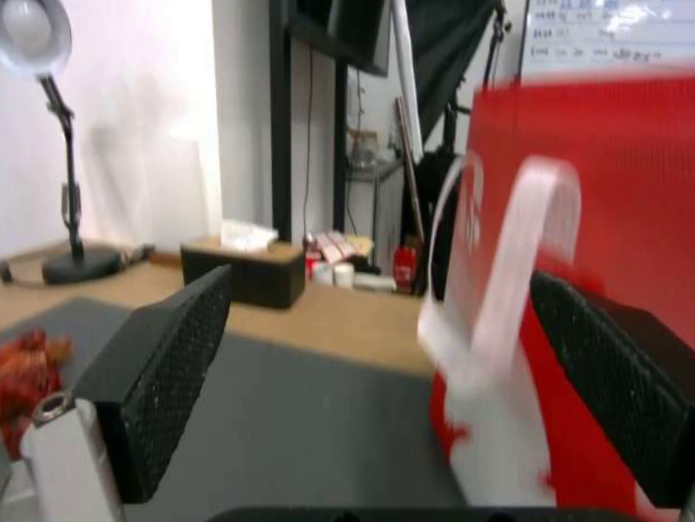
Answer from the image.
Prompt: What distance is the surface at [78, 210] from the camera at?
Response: Around 0.795 metres

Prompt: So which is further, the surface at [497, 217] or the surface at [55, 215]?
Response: The surface at [55, 215]

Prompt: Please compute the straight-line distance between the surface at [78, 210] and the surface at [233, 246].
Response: Around 0.390 metres

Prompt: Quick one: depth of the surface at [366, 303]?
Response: Around 0.740 metres

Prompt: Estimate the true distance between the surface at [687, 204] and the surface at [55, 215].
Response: Around 1.271 metres

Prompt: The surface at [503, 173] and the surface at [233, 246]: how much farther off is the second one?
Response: Around 0.486 metres

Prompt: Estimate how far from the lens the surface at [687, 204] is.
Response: Around 0.133 metres

